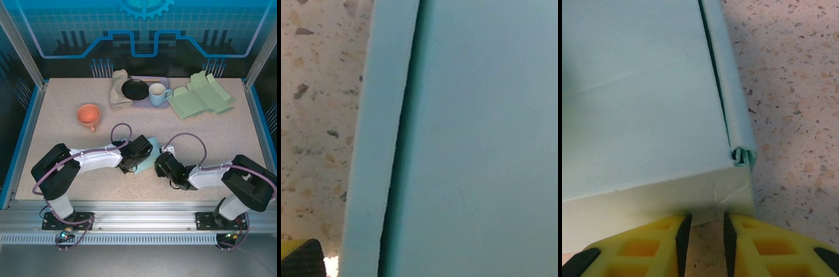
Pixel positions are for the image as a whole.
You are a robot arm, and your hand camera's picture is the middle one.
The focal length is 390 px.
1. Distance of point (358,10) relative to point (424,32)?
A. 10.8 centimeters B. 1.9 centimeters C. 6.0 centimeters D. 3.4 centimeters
D
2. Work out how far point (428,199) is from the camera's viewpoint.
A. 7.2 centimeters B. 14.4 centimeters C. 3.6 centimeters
A
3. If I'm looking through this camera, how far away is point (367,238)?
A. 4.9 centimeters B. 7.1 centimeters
B
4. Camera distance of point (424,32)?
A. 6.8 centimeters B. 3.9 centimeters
A
